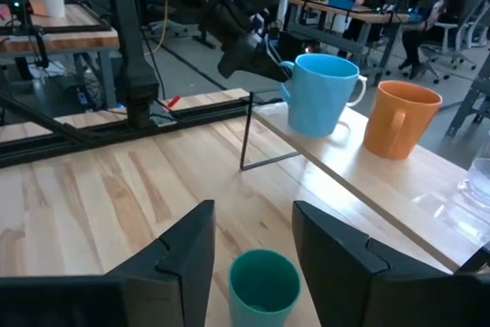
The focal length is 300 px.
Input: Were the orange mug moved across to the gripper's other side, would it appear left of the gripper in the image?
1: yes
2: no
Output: 1: yes
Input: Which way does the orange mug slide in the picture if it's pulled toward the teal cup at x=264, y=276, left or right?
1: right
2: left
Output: 2: left
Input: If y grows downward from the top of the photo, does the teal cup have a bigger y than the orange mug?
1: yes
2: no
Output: 1: yes
